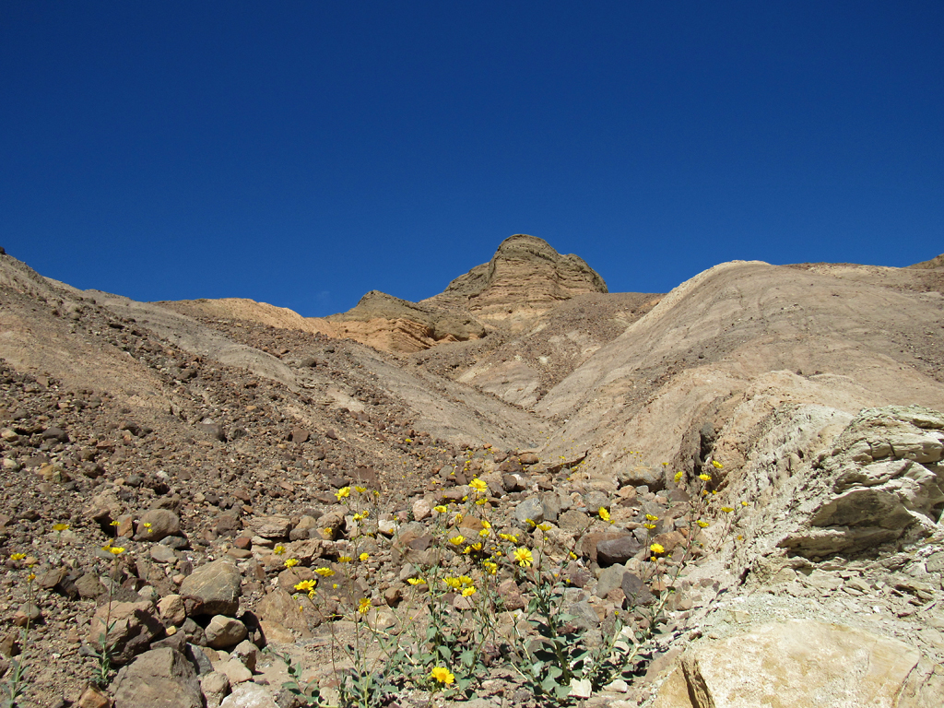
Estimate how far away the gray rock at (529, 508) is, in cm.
549.2
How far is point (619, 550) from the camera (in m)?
4.285
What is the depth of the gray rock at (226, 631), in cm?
343.9
